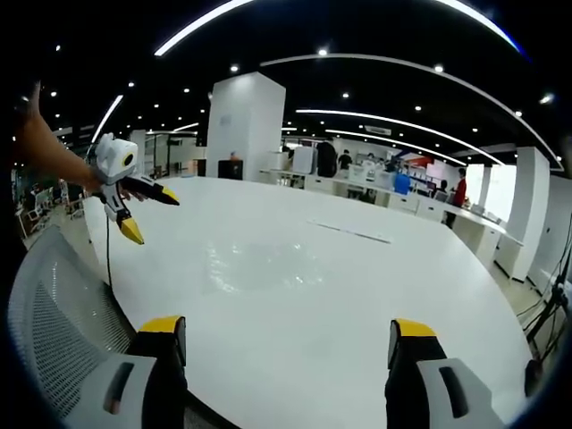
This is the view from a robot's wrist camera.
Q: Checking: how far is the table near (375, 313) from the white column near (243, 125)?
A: Approx. 2987 millimeters.
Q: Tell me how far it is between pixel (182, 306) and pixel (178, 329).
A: Approx. 201 millimeters.
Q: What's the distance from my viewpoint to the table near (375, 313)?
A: Approx. 263 millimeters.
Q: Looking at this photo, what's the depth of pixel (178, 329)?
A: Approx. 78 millimeters.
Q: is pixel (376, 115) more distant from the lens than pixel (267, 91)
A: Yes.
